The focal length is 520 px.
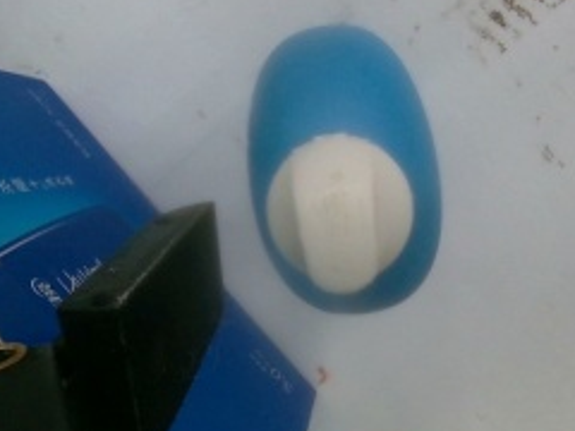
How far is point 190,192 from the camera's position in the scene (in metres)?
0.315

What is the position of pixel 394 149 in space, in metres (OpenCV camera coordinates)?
(0.025, -0.015, 0.120)

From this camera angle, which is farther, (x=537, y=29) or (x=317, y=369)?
(x=317, y=369)

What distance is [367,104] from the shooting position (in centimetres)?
12.9

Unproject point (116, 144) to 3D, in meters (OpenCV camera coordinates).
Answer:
(-0.098, -0.041, 0.318)

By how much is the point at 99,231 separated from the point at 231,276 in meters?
0.092

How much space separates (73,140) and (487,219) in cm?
23.2

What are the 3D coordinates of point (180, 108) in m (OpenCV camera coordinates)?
(-0.060, -0.061, 0.309)

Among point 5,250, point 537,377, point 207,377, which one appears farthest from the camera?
point 537,377

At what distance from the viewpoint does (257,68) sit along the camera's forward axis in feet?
0.980

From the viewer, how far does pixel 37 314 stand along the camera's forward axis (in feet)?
0.596

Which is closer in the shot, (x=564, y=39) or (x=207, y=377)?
(x=207, y=377)

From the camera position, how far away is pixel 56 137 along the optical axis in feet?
0.916

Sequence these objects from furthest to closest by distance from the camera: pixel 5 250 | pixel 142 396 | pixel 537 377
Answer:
pixel 537 377
pixel 5 250
pixel 142 396

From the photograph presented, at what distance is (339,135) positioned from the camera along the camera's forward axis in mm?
117

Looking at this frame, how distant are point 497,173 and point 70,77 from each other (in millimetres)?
251

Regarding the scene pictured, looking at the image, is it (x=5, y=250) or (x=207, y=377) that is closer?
(x=5, y=250)

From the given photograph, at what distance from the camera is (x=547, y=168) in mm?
280

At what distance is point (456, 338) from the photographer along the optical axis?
303 mm

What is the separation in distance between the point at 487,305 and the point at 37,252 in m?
0.233

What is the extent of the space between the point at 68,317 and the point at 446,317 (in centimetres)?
26.6

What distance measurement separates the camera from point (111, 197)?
0.920 ft

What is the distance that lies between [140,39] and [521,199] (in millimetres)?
236
